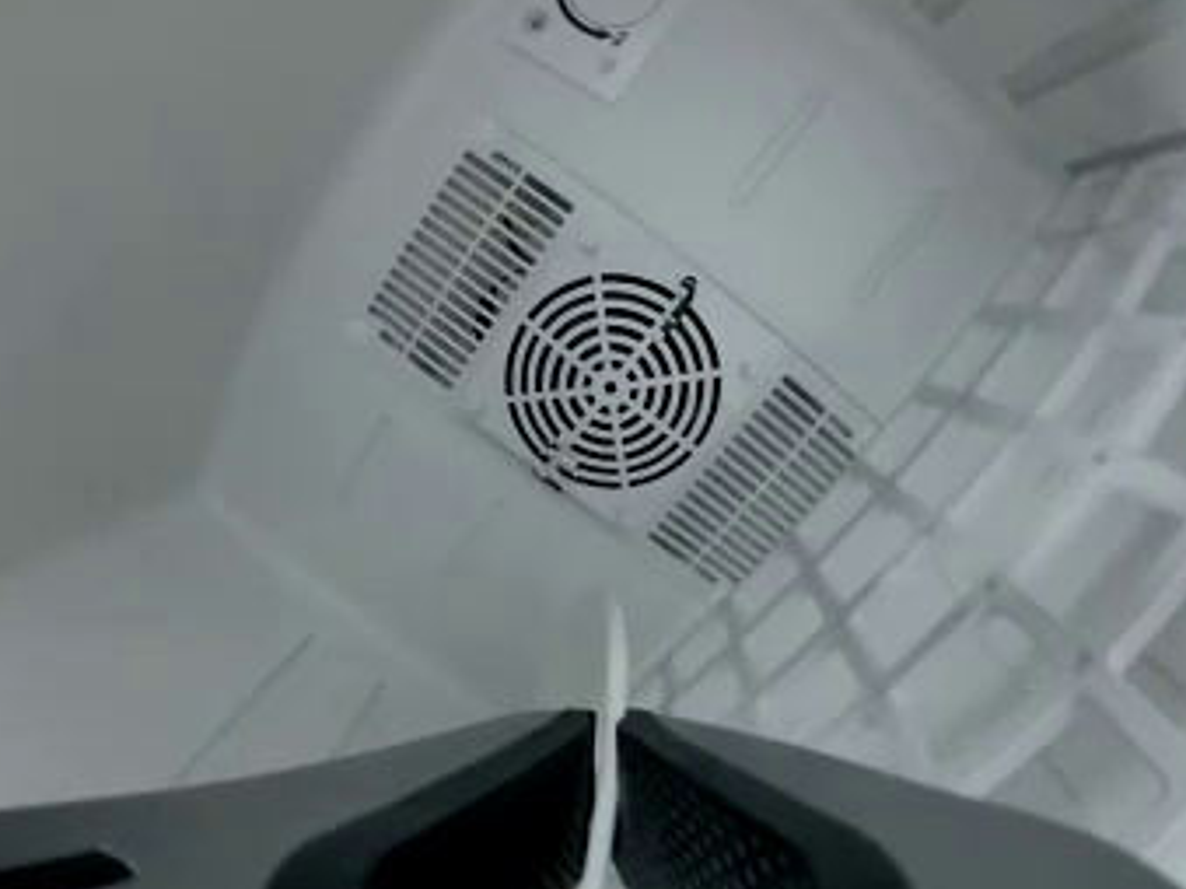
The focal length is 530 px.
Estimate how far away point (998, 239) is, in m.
0.175
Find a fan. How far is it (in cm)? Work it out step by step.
Location: (610, 362)
Opposite edges: (612, 274), (612, 488)
Apparent size = 488 − 274 = 214 px
Real size ≈ 8.4 cm
Distance = focal length × real size ÷ apparent size = 530 × 8.4 ÷ 214 = 20.8 cm
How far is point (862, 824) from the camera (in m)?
0.061
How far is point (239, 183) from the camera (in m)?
0.149
